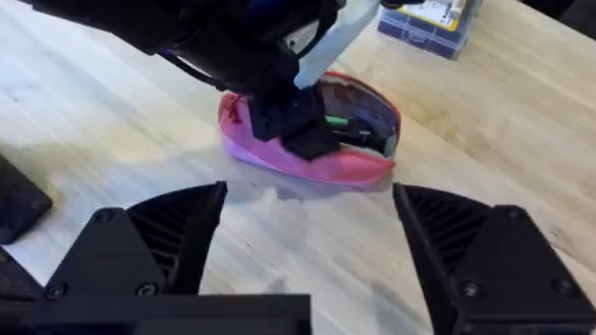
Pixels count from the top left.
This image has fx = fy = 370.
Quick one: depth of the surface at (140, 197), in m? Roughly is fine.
The surface at (140, 197) sits about 0.48 m away.
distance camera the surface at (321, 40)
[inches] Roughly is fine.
It's about 11 in away.
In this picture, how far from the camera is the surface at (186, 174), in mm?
About 488 mm from the camera.
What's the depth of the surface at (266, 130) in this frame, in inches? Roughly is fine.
It's 13 in away.
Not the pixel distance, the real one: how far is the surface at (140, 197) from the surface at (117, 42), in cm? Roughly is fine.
approx 25 cm
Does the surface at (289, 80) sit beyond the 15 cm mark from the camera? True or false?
true
